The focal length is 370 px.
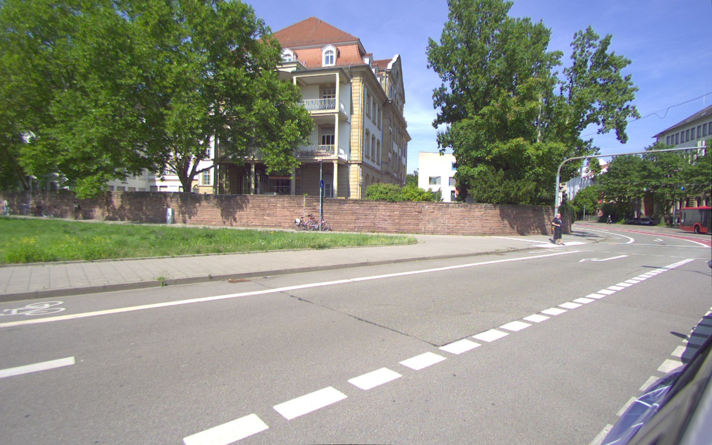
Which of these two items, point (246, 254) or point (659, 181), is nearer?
point (246, 254)

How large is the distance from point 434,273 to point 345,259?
287cm

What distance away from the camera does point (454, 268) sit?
36.2 ft

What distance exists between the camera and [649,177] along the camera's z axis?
6802 centimetres

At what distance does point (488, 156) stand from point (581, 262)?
53.3ft

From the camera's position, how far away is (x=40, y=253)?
889 centimetres

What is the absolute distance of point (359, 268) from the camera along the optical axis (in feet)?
35.5

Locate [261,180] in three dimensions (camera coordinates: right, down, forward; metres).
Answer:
(-9.34, -3.75, 38.23)

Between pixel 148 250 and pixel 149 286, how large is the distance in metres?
4.19

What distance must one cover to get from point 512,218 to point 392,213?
9.88 metres

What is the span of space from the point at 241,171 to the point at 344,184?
12.1 metres

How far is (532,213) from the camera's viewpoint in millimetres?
29267

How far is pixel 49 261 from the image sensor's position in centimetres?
884

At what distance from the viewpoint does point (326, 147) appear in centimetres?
3861

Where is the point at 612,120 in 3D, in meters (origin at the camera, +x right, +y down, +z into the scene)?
(17.57, -6.32, 24.82)

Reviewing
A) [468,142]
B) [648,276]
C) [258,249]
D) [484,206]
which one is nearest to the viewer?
[648,276]

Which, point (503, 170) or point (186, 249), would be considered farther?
point (503, 170)

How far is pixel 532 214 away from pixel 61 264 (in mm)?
29598

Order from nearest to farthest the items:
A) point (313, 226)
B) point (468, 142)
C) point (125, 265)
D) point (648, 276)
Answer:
point (125, 265), point (648, 276), point (313, 226), point (468, 142)

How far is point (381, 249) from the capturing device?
1473cm

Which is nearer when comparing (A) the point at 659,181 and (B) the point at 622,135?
(B) the point at 622,135

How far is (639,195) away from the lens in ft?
262

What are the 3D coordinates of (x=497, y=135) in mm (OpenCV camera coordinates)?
(11773, -6447, 29615)
